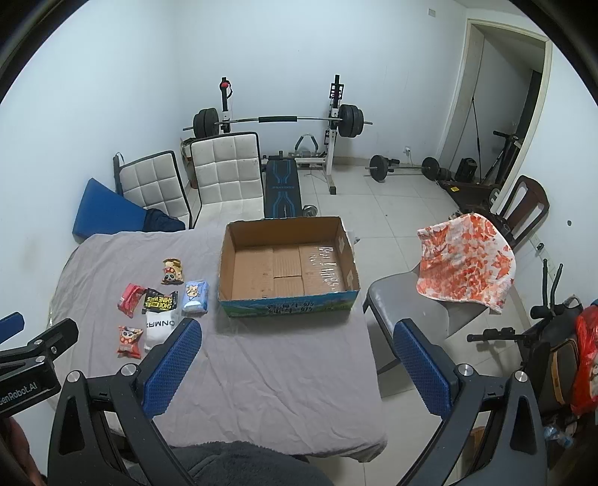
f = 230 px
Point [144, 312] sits 564 mm from the camera.
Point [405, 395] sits 1000 mm from the camera.
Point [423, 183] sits 2400 mm from the camera.
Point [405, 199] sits 2164 mm from the camera.
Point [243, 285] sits 643 mm from the camera.
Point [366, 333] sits 563 mm from the camera.
